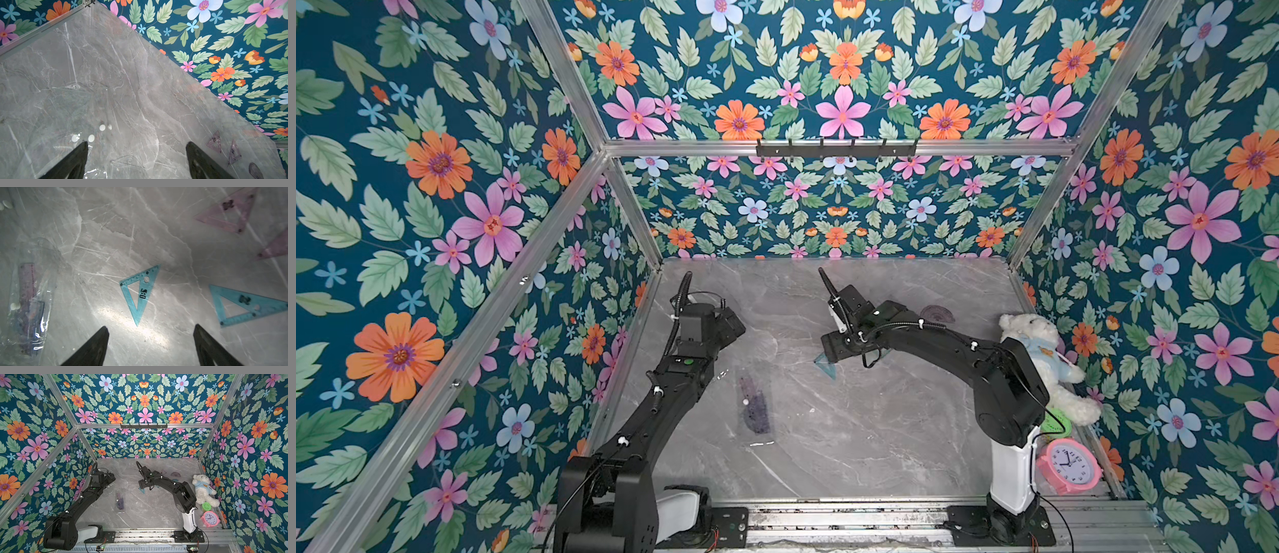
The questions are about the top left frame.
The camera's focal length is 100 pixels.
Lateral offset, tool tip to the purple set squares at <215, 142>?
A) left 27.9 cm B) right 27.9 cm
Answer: B)
